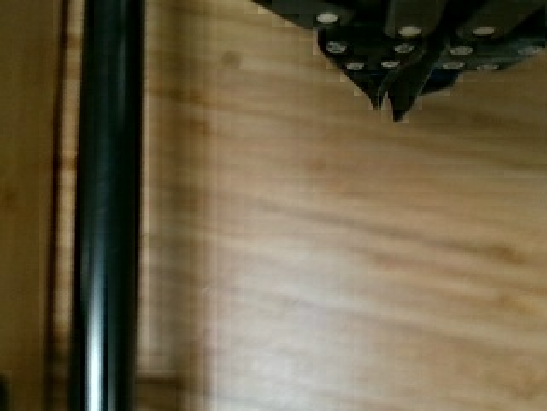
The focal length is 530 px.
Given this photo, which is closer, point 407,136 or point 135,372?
point 135,372

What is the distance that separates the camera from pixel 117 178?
0.591ft

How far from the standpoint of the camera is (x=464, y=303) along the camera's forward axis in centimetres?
23.0

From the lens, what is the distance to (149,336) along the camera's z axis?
0.797ft

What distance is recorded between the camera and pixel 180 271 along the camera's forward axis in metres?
0.244

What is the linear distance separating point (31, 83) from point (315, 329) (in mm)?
164

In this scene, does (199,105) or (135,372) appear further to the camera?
(199,105)

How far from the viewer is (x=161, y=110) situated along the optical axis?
0.826ft

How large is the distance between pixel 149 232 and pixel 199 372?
0.222ft

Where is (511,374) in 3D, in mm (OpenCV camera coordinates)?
(102, 72, 225)

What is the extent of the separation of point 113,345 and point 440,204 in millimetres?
148

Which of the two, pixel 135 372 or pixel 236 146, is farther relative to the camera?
pixel 236 146

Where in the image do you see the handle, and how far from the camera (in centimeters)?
(108,213), 17.8 centimeters

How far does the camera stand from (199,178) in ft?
0.812

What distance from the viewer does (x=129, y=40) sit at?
18.8 centimetres

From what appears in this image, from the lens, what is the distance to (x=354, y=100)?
24.4 centimetres

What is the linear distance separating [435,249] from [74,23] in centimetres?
20.2

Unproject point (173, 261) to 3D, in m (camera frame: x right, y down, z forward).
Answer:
(-0.046, 0.026, 0.245)
